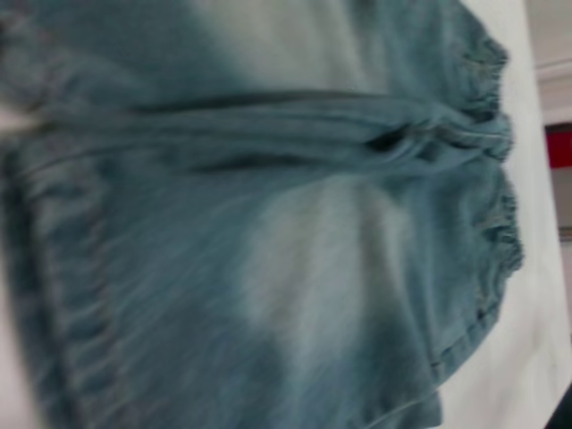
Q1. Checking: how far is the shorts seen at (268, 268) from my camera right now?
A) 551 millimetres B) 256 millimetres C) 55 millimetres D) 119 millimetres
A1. B) 256 millimetres

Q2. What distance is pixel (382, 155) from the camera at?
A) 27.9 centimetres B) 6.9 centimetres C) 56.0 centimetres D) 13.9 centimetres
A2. A) 27.9 centimetres

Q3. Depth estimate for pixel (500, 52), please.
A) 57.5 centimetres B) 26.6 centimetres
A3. A) 57.5 centimetres

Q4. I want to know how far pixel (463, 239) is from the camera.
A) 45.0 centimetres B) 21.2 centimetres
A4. A) 45.0 centimetres

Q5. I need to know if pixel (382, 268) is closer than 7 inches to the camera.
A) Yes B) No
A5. B) No

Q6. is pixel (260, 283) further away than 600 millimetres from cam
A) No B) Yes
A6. A) No

